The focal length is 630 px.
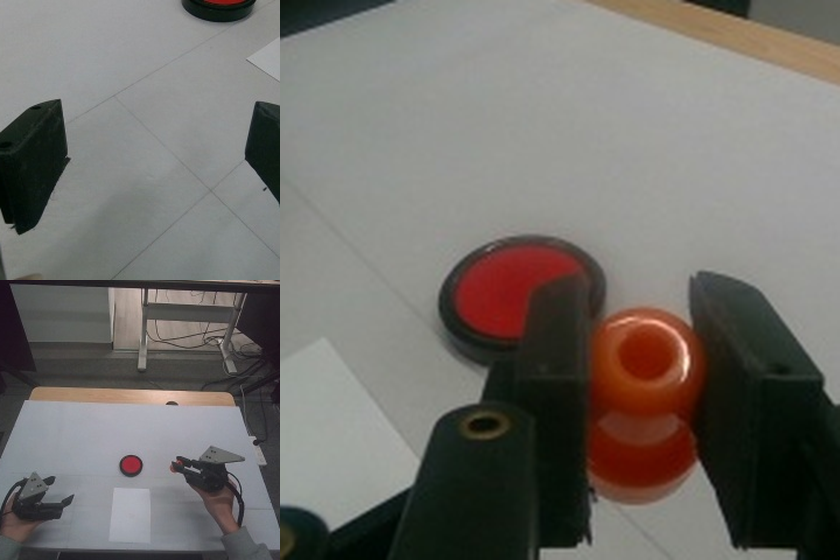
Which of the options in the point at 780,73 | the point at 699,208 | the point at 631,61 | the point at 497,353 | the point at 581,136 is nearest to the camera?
the point at 497,353

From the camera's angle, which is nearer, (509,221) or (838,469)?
(838,469)

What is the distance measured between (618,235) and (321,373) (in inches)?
5.72

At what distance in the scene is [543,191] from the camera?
33.3 centimetres

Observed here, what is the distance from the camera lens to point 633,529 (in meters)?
0.192

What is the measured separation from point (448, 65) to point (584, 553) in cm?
37.5

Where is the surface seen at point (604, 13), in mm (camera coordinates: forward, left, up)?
(514, -37, 218)

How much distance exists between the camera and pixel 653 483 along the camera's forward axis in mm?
91

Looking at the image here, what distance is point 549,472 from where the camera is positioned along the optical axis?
0.073 m

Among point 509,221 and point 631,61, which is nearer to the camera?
point 509,221

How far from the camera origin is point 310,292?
0.951 ft

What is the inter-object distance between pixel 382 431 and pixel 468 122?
227 millimetres

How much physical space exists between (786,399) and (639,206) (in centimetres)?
25.4

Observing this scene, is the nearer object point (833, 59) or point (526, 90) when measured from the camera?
point (526, 90)

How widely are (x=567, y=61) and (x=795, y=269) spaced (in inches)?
10.01

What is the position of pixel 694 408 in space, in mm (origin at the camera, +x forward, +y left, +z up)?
(88, -19, -18)

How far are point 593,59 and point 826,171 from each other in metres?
0.199

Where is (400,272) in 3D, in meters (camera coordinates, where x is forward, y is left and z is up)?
(0.296, 0.074, 0.003)

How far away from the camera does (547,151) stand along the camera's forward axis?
1.195 feet

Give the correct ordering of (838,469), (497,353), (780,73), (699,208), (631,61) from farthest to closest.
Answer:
(631,61) → (780,73) → (699,208) → (497,353) → (838,469)

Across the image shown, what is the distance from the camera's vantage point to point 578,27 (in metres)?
0.497

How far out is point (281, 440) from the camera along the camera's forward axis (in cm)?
23.0

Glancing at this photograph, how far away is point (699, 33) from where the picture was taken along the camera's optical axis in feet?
1.691
